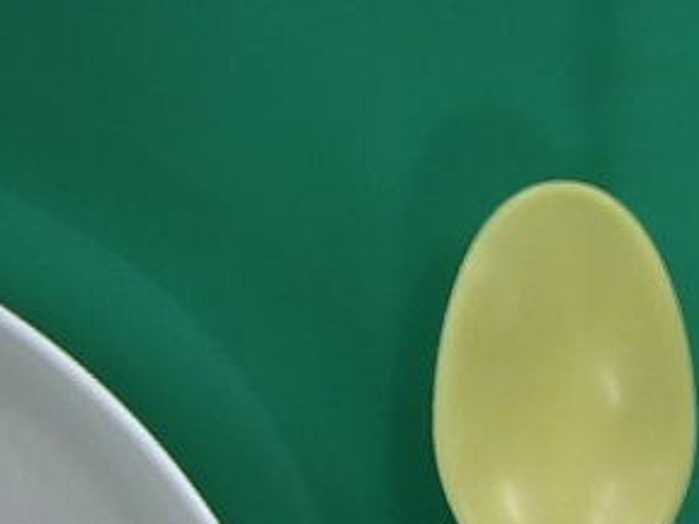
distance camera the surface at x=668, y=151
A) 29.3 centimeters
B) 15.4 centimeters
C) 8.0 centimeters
B
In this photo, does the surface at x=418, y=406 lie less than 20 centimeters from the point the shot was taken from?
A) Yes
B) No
A
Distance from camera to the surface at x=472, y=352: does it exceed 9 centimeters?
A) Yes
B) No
A
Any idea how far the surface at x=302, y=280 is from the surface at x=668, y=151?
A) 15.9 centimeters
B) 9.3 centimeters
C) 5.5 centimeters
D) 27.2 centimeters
C
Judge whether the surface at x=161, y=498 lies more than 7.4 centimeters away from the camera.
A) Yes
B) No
A
